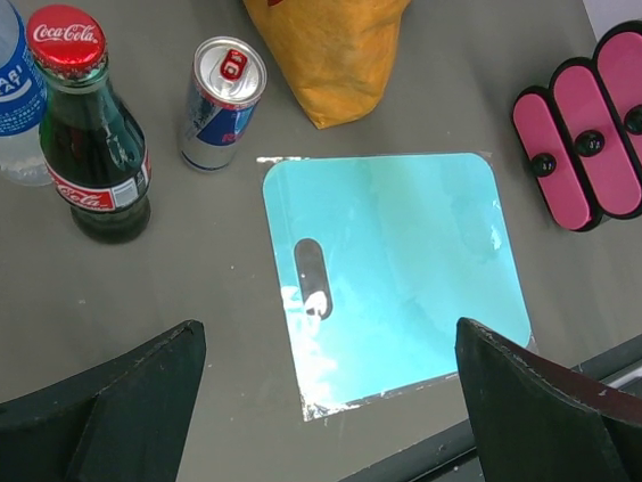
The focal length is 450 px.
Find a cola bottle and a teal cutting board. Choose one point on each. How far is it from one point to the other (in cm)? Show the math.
Cola bottle: pixel (90, 137), depth ≈ 22.2 cm
Teal cutting board: pixel (409, 256), depth ≈ 49.8 cm
Difference across the image ≈ 21.8 cm
Depth difference = 49.8 - 22.2 = 27.6 cm
Total distance = √(difference across the image² + depth difference²) = √(21.8² + 27.6²) = 35.2 cm
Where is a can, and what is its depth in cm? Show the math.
Pixel: (230, 71)
Opposite edges: (187, 99), (253, 110)
Apparent span = √((253 - 187)² + (110 - 99)²) = 67 px
Real span ≈ 5.0 cm
Depth = focal length × real span / apparent span = 450 × 5.0 / 67 = 33.6 cm
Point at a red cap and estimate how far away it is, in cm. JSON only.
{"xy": [65, 37], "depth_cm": 16.8}
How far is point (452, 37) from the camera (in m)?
0.581
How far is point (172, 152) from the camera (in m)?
0.421
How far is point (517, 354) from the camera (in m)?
0.107
